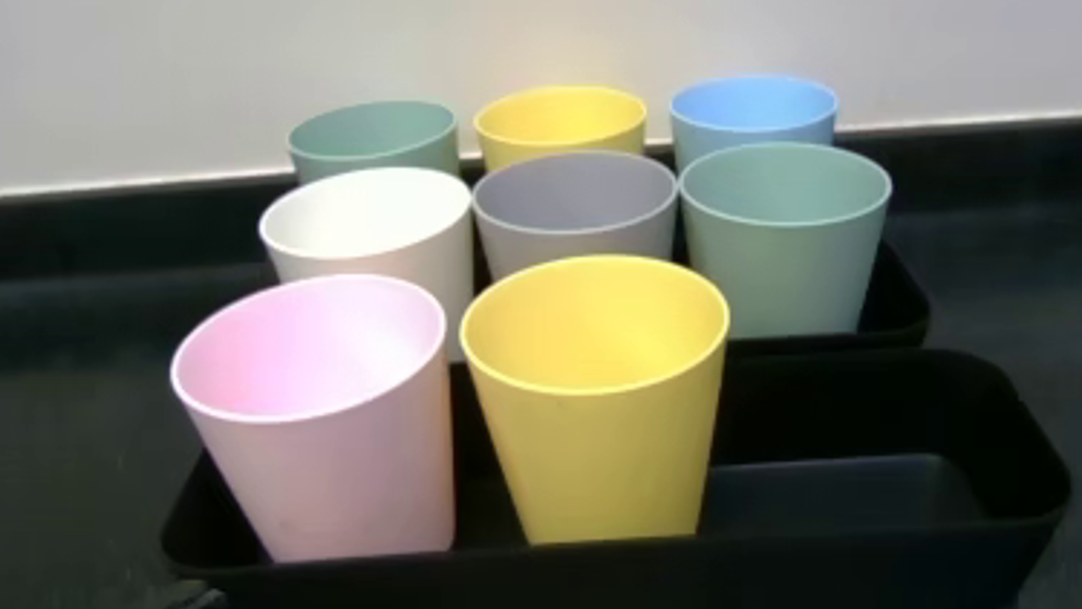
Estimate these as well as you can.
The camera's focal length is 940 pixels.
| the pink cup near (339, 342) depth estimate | 291 mm |
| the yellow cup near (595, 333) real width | 63 mm |
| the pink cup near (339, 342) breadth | 65 mm |
